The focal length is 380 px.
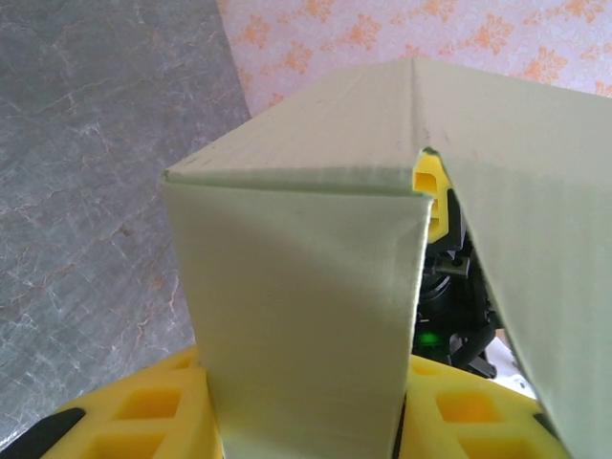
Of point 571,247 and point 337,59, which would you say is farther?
point 337,59

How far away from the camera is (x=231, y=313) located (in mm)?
65

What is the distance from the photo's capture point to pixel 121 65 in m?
0.403

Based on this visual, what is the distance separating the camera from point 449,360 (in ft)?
0.964

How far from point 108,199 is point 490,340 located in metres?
0.358

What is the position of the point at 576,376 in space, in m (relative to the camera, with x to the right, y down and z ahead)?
(0.036, 0.019, 0.049)

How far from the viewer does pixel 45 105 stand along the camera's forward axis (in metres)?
0.313

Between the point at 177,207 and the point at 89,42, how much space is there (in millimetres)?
407

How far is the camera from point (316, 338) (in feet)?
0.208

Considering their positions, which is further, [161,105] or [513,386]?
[161,105]

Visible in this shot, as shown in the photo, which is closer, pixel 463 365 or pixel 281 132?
pixel 281 132

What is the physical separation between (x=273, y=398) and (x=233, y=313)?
2.0 centimetres

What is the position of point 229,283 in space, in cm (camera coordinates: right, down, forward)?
(-1.2, 0.9, 6.2)

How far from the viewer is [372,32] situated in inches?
24.19

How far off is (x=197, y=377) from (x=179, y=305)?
365 millimetres

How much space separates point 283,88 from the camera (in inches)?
26.92

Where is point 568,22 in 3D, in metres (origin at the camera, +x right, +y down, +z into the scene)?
(0.376, -0.293, 0.526)

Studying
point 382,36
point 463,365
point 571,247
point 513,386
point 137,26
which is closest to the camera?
point 571,247

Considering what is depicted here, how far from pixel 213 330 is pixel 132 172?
0.367m

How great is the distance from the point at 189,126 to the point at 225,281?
1.567 feet

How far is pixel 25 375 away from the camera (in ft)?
0.857

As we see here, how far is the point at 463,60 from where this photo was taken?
0.580 metres

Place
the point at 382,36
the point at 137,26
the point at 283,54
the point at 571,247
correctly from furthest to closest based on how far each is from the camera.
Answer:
the point at 283,54 > the point at 382,36 > the point at 137,26 > the point at 571,247
